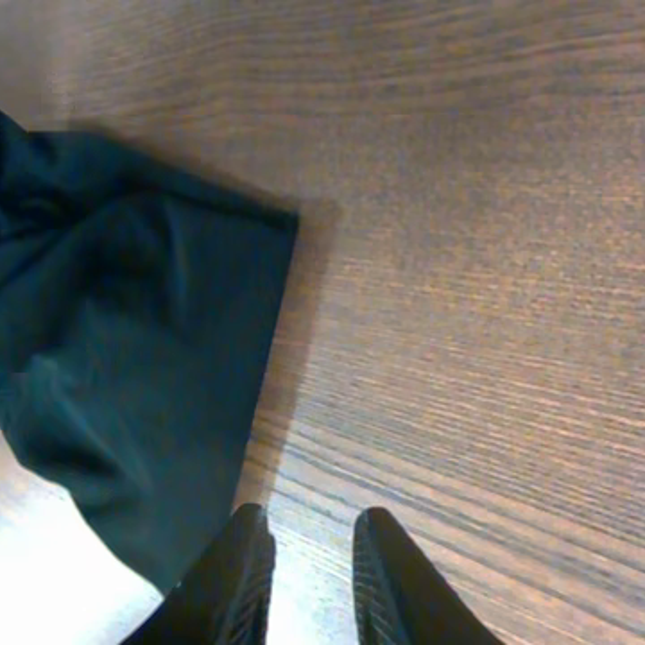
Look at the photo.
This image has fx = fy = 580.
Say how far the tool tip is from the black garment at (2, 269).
272 millimetres

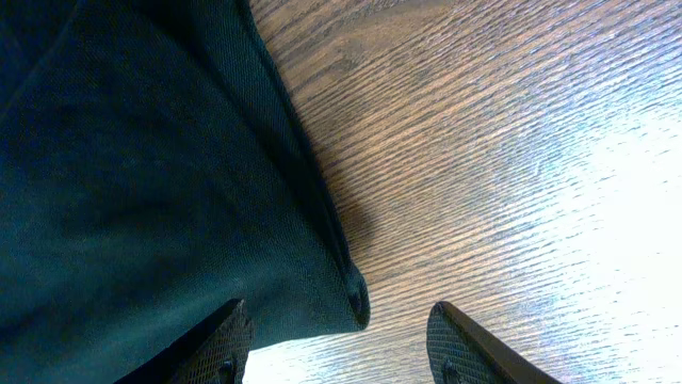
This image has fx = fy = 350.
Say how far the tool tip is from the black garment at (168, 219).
94 millimetres

